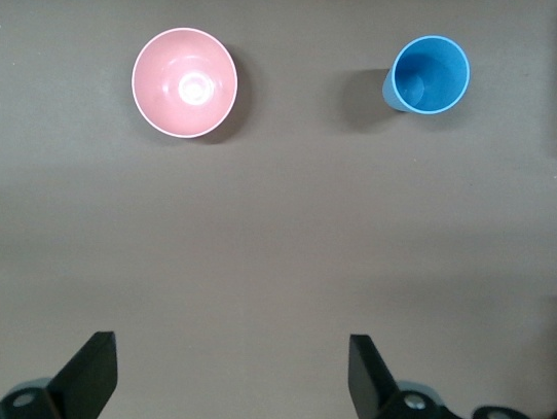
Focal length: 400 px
Query: Is the width of the pink bowl at pixel (183, 73) over 32 centimetres?
[A] No
[B] Yes
Result: A
Query: The blue cup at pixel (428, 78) stays put; if you carried the pink bowl at pixel (183, 73) there, would you move it right or left across the image?
[A] left
[B] right
Result: B
